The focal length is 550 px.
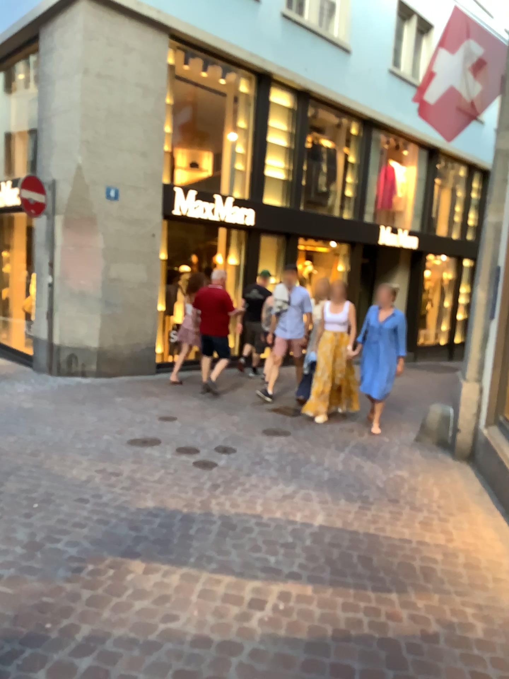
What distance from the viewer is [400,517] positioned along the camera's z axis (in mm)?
3457

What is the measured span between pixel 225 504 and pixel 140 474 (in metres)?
0.74

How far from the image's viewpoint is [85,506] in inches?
128

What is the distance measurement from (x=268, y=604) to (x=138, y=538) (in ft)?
2.82

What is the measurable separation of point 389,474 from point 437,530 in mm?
1037

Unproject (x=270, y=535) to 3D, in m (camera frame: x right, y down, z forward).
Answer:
(0.09, 1.12, 3.05)

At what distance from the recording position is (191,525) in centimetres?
311

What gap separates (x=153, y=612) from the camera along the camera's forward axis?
2.23m

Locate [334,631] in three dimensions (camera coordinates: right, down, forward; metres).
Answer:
(0.32, 1.18, 2.19)

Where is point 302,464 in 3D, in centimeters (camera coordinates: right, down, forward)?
(39, 106, 447)

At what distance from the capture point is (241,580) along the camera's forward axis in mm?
2539

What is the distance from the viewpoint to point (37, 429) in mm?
4801

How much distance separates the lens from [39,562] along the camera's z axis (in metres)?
2.56

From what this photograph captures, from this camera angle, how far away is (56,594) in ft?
7.58

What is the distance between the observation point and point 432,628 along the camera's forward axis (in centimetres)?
225
